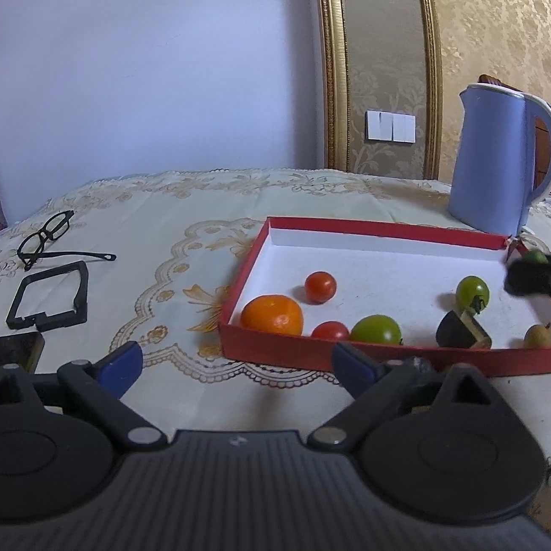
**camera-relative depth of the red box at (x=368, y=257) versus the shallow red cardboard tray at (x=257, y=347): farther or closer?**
Farther

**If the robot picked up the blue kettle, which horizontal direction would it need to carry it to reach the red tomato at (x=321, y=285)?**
Left

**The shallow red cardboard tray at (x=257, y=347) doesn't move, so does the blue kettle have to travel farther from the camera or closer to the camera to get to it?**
Closer

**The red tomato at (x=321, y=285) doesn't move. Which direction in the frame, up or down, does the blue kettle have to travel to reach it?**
Down

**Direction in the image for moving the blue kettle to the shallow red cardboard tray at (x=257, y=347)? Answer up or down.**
Down

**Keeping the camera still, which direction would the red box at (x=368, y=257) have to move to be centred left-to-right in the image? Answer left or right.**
Left

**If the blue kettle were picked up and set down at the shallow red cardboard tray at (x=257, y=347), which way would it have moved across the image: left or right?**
Left

